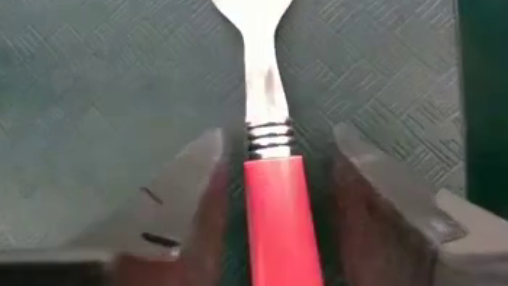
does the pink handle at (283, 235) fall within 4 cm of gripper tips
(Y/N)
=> Y
